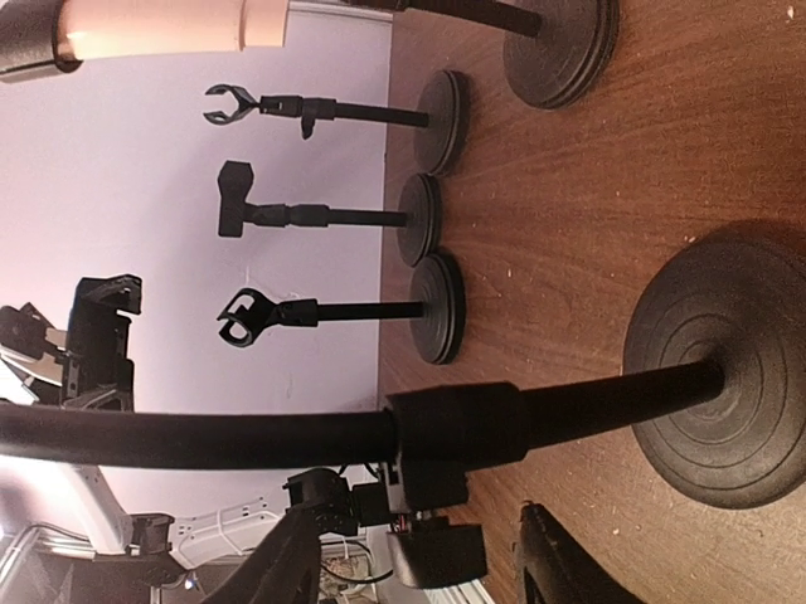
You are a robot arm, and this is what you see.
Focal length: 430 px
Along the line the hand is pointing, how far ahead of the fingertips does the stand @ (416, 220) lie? It's 0.389 m.
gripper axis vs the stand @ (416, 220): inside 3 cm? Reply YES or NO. YES
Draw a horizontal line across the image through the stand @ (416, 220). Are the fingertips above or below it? The fingertips appear below the stand @ (416, 220) in the image.
